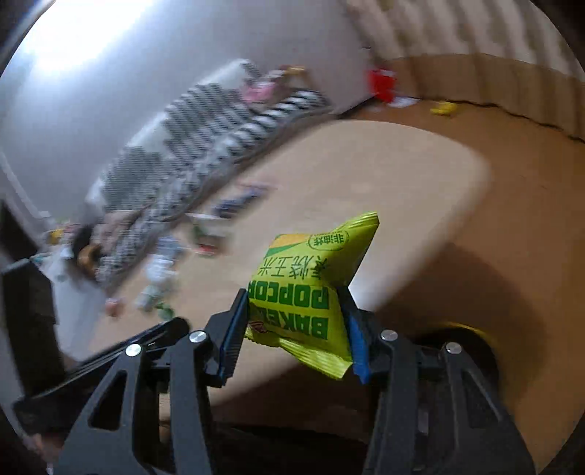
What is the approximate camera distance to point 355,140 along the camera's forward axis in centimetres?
44.0

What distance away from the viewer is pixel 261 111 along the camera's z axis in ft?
3.93

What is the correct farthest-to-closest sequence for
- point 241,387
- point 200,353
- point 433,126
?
point 433,126 > point 241,387 > point 200,353

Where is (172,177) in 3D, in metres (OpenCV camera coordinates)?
(-0.797, -0.412, 1.290)

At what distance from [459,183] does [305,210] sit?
236mm

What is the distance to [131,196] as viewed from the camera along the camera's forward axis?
4.139 ft

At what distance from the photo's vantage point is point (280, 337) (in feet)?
0.36

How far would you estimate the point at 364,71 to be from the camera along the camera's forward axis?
5.310 feet

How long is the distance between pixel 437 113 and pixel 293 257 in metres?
1.73

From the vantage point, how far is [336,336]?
3.52 inches

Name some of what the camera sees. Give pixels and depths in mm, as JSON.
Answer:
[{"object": "yellow-green popcorn bag", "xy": [311, 289], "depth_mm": 98}]

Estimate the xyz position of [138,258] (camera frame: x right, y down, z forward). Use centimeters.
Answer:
(-79.3, 9.5, 94.8)

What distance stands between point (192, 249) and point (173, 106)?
1.31 meters

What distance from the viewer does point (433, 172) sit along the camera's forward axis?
263 millimetres

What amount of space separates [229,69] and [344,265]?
1670mm

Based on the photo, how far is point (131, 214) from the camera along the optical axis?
3.328 ft

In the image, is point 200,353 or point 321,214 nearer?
point 200,353

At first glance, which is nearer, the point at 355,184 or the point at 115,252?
the point at 355,184
